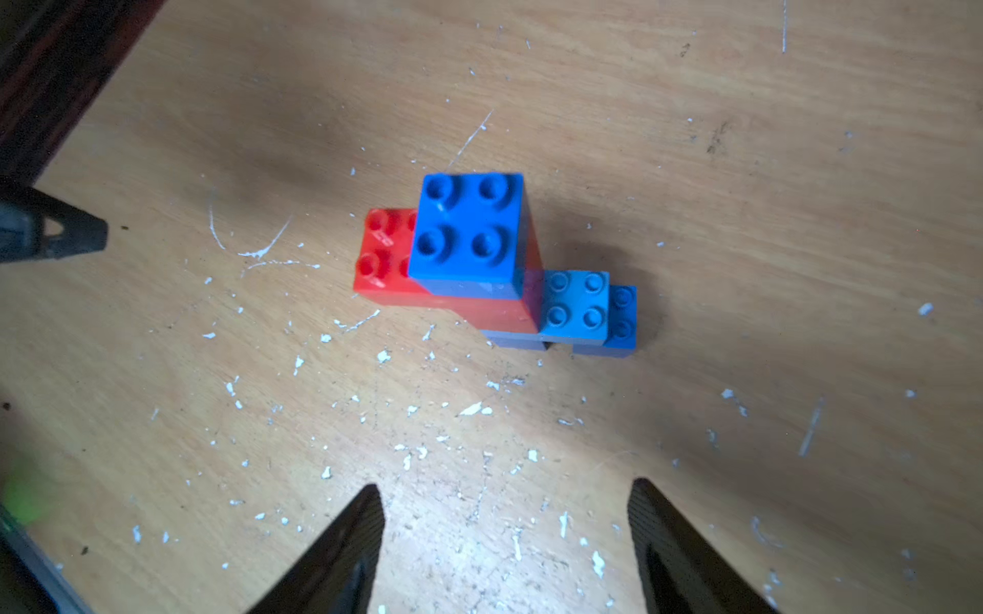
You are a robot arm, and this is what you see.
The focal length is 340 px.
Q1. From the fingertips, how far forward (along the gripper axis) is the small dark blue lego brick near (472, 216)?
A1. 1.4 in.

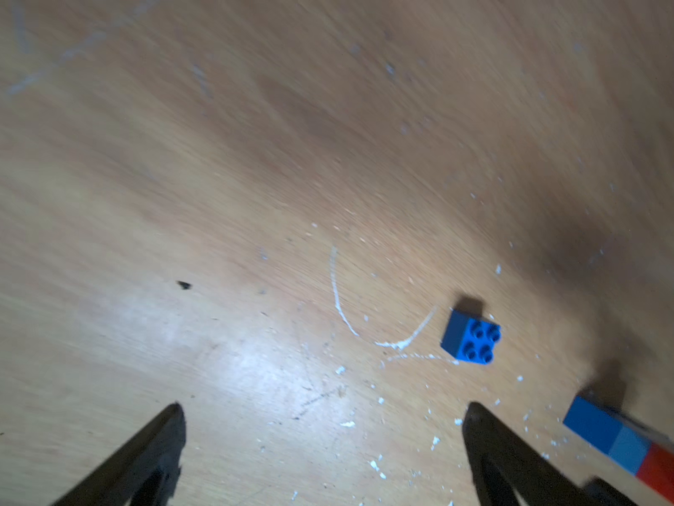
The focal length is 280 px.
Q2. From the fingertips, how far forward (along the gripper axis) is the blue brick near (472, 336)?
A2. 4.2 in.

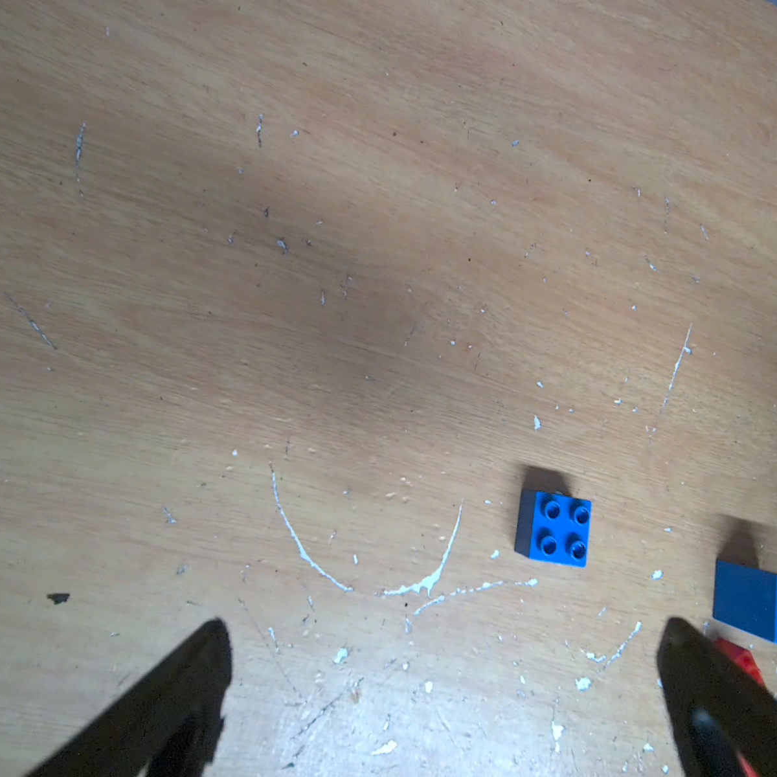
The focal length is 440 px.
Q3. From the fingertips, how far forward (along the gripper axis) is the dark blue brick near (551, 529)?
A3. 4.3 in.

